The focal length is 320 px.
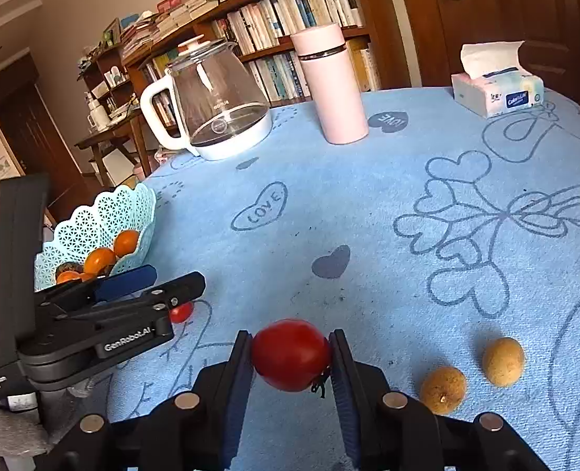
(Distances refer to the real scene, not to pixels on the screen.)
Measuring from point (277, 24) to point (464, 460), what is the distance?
54.29 inches

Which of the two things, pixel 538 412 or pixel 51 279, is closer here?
pixel 538 412

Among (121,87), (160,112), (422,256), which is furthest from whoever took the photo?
(121,87)

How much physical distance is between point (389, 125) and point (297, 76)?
3.146 ft

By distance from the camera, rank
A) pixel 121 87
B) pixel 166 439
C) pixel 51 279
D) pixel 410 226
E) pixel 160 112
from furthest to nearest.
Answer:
pixel 121 87, pixel 160 112, pixel 51 279, pixel 410 226, pixel 166 439

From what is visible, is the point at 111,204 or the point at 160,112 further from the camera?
the point at 160,112

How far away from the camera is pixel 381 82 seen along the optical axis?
1.026 m

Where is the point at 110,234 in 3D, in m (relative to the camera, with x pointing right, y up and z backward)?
(-0.252, 0.005, -0.405)

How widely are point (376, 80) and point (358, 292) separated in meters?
1.039

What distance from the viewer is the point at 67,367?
0.111 meters

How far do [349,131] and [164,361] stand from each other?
0.348m

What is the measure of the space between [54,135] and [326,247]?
6171 millimetres

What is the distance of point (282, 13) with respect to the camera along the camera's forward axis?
104.6 centimetres

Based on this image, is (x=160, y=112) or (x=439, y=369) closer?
(x=439, y=369)

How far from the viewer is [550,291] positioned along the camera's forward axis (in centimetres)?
16.8

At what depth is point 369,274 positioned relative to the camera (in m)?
0.240

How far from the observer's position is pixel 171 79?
1.497 ft

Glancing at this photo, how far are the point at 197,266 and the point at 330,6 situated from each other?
1.077 m

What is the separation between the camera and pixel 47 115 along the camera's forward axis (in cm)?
422.3

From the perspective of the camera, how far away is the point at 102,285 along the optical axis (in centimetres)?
21.6

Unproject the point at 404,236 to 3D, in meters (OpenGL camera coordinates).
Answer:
(0.095, 0.000, -0.257)

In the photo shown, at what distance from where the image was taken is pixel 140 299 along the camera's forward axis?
0.557 ft

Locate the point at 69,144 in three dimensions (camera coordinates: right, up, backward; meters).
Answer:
(-3.804, 1.642, -4.474)
